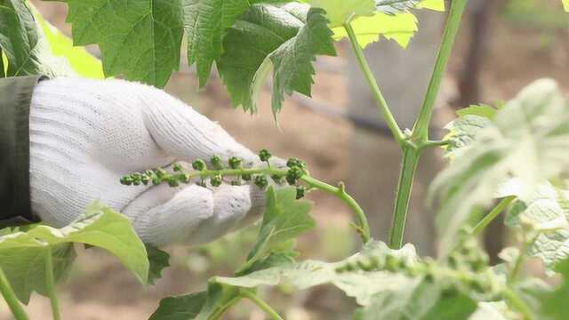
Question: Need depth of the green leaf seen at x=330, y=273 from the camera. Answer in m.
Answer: That's 0.701 meters.

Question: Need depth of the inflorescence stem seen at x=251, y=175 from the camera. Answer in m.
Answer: That's 0.856 meters.

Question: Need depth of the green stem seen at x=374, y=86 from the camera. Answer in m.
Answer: That's 0.884 meters.

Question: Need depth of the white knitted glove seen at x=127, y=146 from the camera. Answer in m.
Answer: That's 0.970 meters.

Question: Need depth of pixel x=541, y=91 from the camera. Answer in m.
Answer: That's 0.631 meters.

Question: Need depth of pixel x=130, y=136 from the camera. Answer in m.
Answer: That's 0.969 meters.

